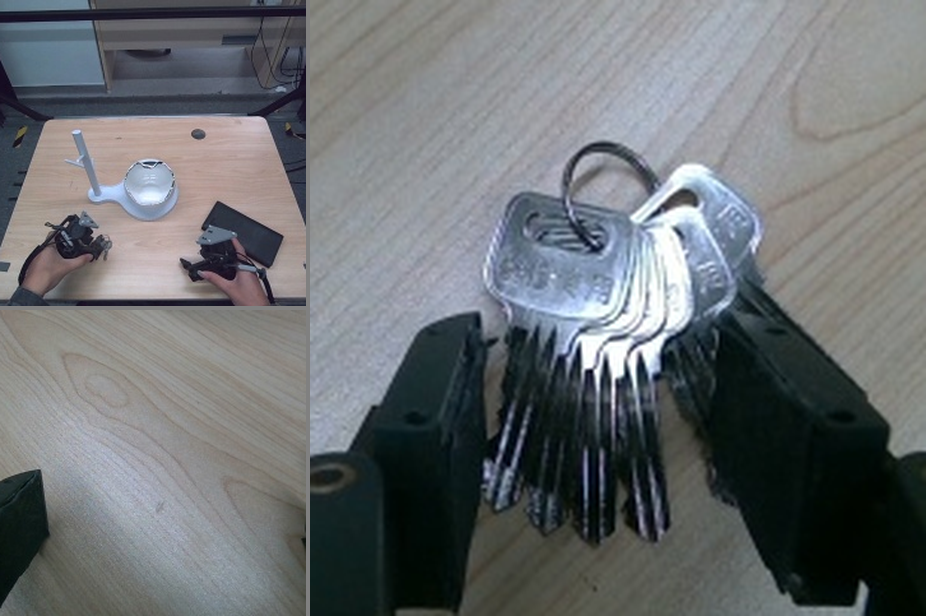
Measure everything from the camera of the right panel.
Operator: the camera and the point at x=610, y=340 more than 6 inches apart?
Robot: nope
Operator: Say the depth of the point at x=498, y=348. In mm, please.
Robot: 111 millimeters
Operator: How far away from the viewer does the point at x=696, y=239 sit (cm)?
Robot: 11.6 centimeters
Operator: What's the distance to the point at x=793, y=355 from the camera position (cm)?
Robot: 8.4 centimeters
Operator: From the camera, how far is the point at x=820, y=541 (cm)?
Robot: 7.6 centimeters
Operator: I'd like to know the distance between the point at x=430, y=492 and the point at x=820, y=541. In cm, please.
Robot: 4.3 centimeters
